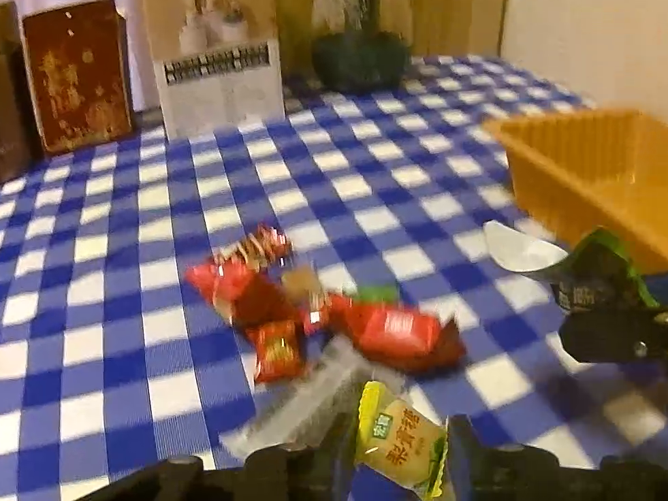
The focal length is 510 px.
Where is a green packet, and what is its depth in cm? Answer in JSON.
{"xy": [400, 443], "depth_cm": 14.7}
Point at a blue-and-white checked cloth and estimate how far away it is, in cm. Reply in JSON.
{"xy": [48, 354], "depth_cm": 25.7}
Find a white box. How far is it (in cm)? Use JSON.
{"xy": [211, 10], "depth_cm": 41.6}
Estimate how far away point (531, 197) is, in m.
0.374
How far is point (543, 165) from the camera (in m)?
0.322
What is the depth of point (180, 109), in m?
0.472
